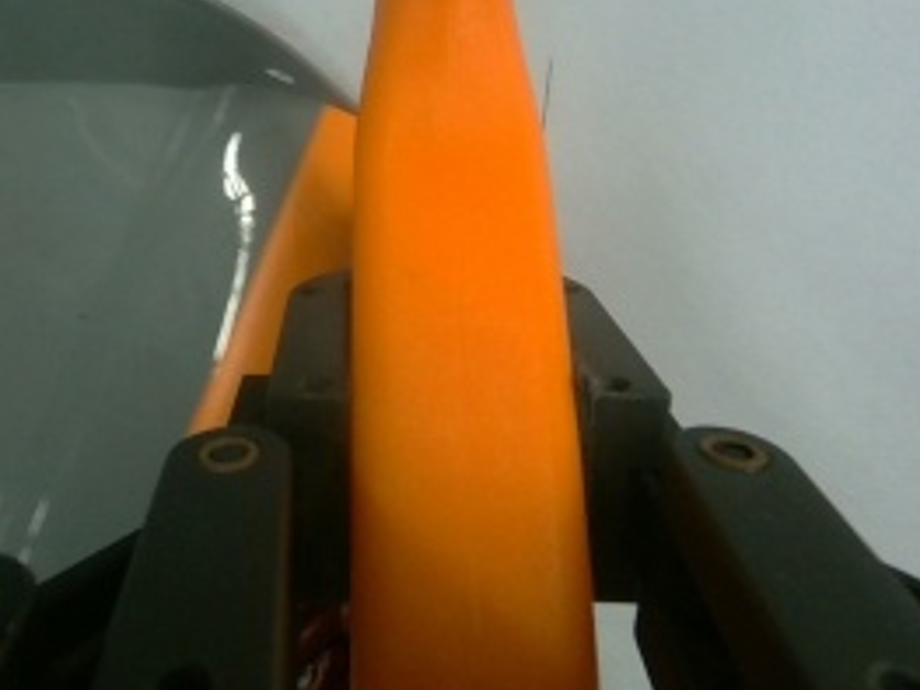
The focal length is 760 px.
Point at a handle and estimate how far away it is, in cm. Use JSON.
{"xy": [449, 134], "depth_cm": 8.7}
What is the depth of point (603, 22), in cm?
17.0
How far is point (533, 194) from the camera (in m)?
0.085
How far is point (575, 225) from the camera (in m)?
0.154
